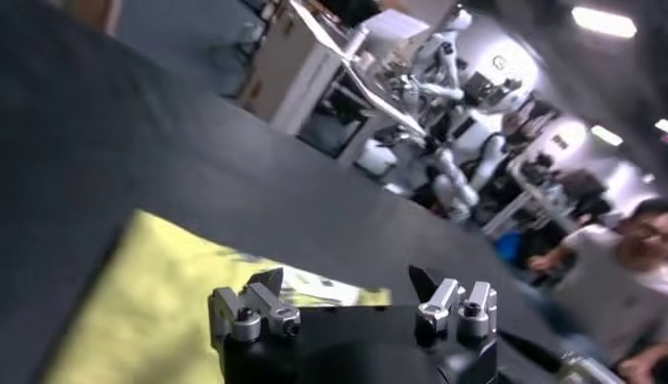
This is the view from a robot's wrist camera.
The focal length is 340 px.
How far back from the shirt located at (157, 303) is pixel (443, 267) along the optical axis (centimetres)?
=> 37.6 cm.
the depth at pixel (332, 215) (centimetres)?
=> 51.5 cm.
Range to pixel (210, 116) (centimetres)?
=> 51.4 cm.
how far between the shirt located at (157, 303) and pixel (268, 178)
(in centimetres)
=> 26.6 cm.
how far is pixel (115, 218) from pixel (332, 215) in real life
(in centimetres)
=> 29.1 cm.
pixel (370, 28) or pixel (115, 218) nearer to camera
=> Pixel (115, 218).
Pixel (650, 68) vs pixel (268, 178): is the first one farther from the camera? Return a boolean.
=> True
